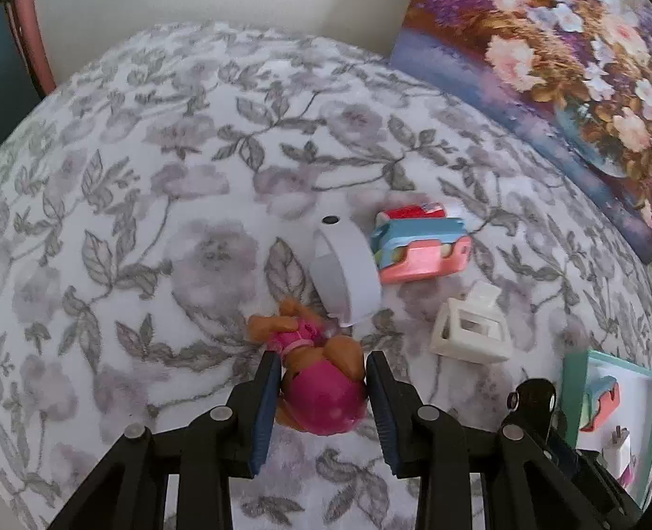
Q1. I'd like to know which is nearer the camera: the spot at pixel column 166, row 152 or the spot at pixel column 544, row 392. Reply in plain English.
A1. The spot at pixel column 544, row 392 is closer to the camera.

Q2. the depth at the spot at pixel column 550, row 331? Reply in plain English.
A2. Estimated at 7.7 inches.

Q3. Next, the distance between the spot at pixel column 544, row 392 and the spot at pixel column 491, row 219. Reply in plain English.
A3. About 6.2 inches.

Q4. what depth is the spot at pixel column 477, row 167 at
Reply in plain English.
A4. Roughly 10.2 inches.

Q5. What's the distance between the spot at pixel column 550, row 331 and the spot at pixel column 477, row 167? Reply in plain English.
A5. I get 6.9 inches.

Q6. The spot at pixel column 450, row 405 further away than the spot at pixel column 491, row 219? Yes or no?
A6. no

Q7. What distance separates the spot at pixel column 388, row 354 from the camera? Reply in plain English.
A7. About 6.7 inches.

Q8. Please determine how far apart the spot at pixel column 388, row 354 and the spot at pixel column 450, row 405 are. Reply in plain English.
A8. Estimated: 2.3 inches.

